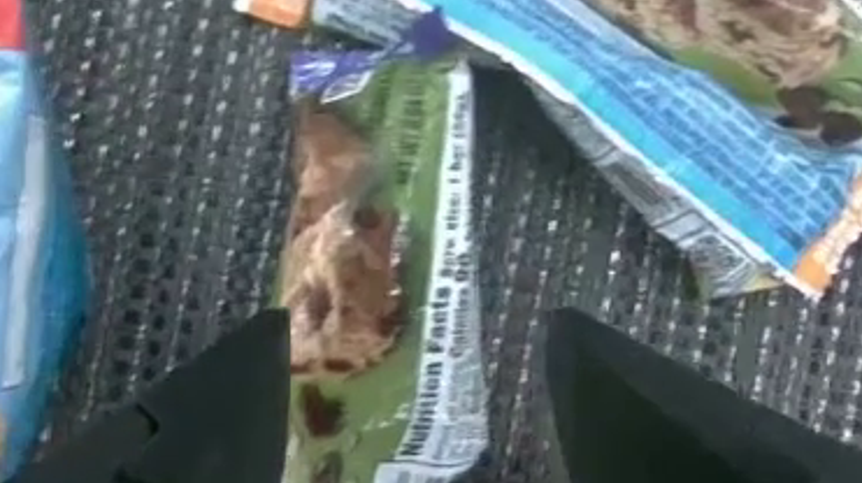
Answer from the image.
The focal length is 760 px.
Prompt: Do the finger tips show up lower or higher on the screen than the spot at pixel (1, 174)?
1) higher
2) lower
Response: 2

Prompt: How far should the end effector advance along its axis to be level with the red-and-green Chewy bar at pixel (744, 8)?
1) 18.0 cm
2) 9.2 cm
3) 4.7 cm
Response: 3

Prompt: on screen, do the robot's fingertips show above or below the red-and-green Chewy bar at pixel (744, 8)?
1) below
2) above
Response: 1

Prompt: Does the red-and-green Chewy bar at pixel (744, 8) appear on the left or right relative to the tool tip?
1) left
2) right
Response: 2

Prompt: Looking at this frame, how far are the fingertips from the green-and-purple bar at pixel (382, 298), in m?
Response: 0.020 m

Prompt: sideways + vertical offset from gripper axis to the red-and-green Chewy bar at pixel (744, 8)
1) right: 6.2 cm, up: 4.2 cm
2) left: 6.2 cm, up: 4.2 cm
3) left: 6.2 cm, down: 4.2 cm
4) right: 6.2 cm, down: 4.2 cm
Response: 1

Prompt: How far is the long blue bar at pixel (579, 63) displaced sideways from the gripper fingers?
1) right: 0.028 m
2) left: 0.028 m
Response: 1

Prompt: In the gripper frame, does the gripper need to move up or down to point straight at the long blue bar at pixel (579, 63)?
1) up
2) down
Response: 1

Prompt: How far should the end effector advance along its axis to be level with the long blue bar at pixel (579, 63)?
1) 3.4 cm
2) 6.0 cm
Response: 1

